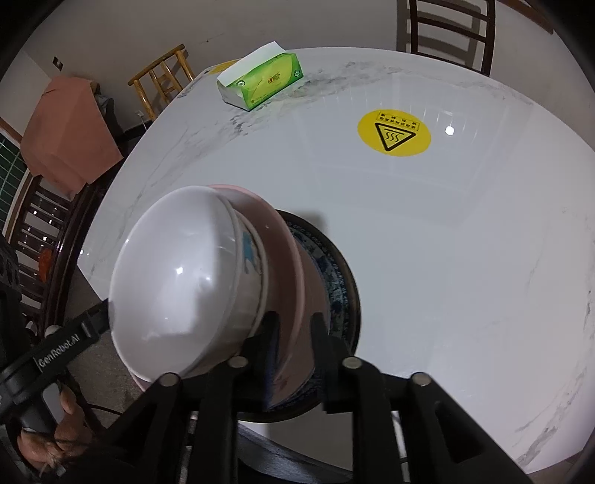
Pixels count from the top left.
What is the depth value of the surface at (455, 225)? Give it in mm.
Answer: Approximately 188 mm.
What is the depth value of the surface at (272, 154)? Give it in mm.
Answer: Approximately 279 mm.
What is the depth value of the surface at (480, 257)? Give it in mm.
Answer: Approximately 171 mm.
What is the depth value of the surface at (171, 206)? Give it in mm.
Answer: Approximately 130 mm.
What is the depth value of the surface at (337, 324)? Give it in mm.
Answer: Approximately 172 mm.
